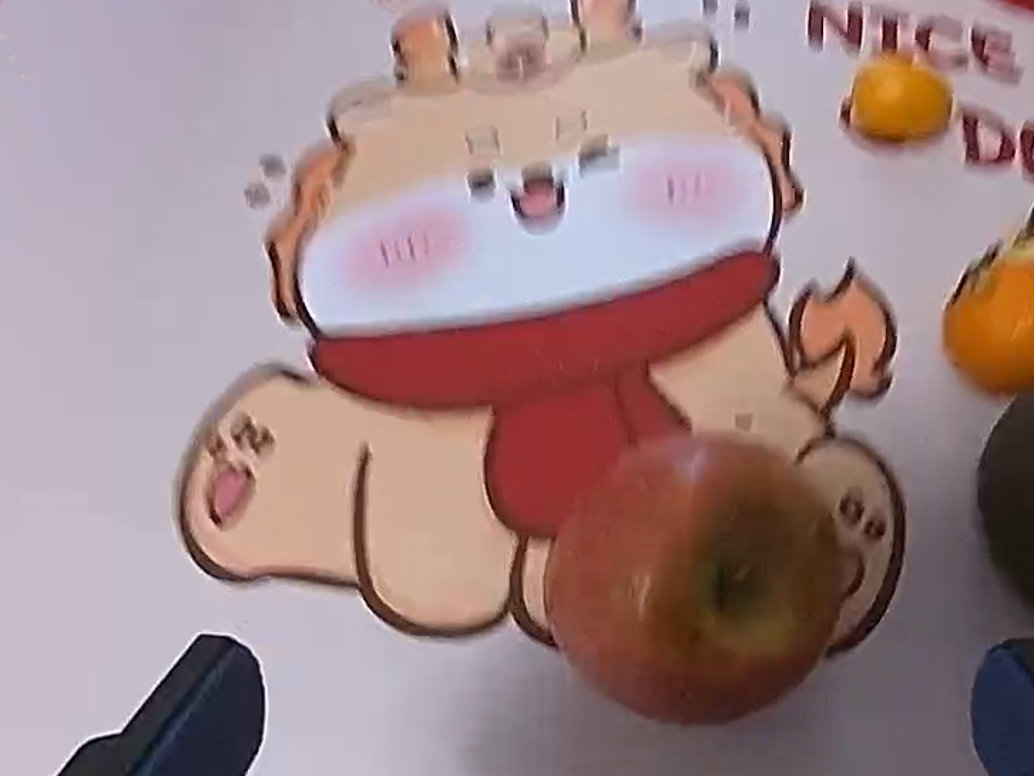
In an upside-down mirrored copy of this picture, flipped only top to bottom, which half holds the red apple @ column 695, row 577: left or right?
right

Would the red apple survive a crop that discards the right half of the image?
no

